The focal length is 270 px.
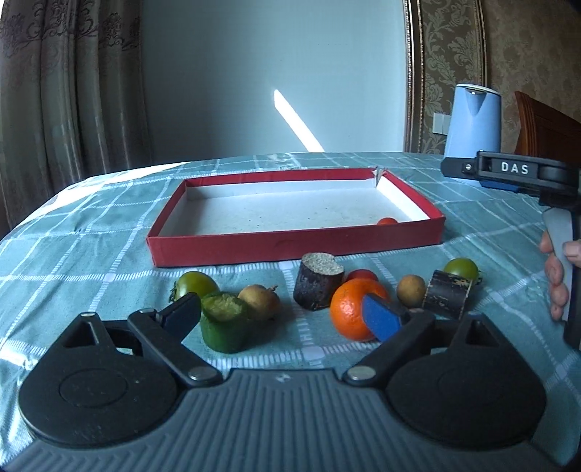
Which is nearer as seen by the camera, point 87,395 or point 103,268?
point 87,395

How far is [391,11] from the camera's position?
81.8 centimetres

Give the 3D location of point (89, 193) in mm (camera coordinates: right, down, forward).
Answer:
(-415, -79, 472)

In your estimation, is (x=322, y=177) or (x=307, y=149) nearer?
(x=322, y=177)

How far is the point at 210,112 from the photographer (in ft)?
3.743

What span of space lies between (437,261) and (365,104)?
99.6 cm

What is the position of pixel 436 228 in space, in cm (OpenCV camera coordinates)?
(17.0, -0.1, 26.5)

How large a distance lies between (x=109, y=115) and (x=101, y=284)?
109.0 centimetres

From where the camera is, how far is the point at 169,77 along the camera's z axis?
1064mm

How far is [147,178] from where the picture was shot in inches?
21.54

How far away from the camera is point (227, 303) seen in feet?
0.563

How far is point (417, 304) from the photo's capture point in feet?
0.606

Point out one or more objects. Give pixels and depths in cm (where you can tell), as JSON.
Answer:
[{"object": "longan", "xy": [259, 301], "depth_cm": 18.0}, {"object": "red tomato", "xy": [361, 275]}, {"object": "green tomato", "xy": [462, 268], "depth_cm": 19.1}, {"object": "wooden chair", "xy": [548, 127]}, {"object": "green chunk", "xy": [224, 323], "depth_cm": 15.7}, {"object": "shallow red box", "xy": [290, 244], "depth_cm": 24.7}]

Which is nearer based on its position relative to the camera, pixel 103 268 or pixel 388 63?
pixel 103 268

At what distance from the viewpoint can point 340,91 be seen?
1036 mm

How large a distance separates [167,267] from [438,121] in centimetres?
115.5

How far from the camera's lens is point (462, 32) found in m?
0.734

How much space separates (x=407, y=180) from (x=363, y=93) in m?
0.724
